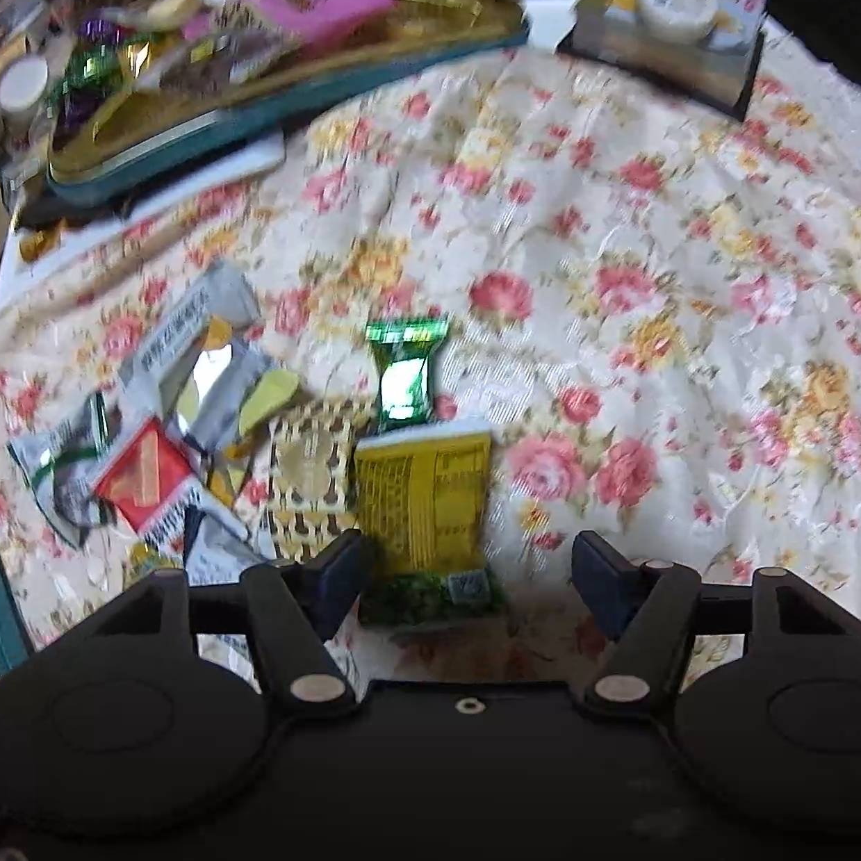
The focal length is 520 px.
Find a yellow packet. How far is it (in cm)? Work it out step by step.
Position in the image: (420, 479)
Endpoints: (418, 427), (432, 622)
Size in the image = √((432 - 418)² + (622 - 427)²) = 196 px
Physical size ≈ 6.9 cm
Depth = focal length × physical size / size in the image = 520 × 6.9 / 196 = 18.3 cm
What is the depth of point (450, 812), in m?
0.038
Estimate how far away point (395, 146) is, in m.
0.226
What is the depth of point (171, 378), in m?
0.201
